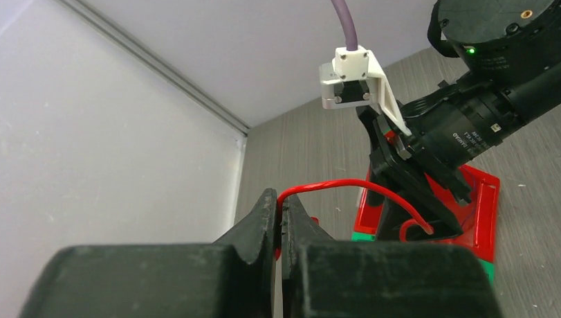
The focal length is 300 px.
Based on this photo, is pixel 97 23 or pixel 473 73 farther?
pixel 97 23

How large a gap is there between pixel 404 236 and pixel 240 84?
649mm

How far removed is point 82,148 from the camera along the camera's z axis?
0.579 m

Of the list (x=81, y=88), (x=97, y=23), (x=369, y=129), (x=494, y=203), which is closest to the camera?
(x=369, y=129)

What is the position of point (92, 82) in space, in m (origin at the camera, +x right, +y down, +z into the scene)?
(-0.399, -0.161, 0.632)

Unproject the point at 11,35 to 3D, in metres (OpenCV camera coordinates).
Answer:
(-0.488, -0.223, 0.542)

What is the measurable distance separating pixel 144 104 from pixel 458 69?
686 mm

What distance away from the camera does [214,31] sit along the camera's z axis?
68.0 cm

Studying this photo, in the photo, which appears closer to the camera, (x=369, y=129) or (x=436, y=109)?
(x=436, y=109)

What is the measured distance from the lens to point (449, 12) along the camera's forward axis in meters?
0.166

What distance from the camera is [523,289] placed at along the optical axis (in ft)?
1.215

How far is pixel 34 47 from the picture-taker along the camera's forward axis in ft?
1.853

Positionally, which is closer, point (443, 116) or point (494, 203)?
point (443, 116)

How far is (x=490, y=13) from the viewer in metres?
0.152

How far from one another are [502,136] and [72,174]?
25.39 inches

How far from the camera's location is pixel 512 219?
1.347ft

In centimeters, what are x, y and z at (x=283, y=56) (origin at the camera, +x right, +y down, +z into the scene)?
(0.7, -24.7, 72.3)

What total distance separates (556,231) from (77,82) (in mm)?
841

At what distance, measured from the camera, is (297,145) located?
76.5 cm

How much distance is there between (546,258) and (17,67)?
2.867 feet

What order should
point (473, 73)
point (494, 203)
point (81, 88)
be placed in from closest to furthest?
point (473, 73) < point (494, 203) < point (81, 88)

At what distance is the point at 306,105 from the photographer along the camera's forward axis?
816mm
